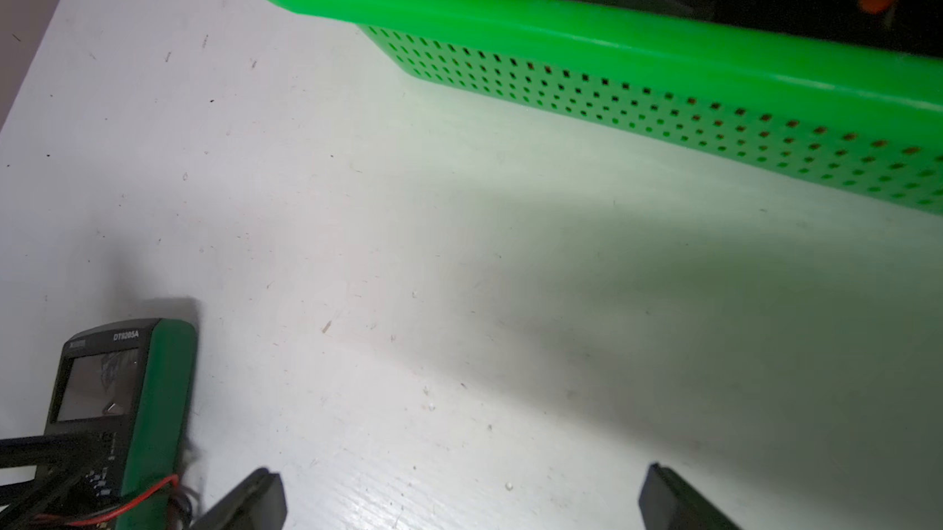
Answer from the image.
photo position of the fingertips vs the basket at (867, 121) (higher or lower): Lower
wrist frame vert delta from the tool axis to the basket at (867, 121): Up by 79 mm
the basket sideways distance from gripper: Right by 88 mm
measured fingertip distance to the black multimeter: 232 mm
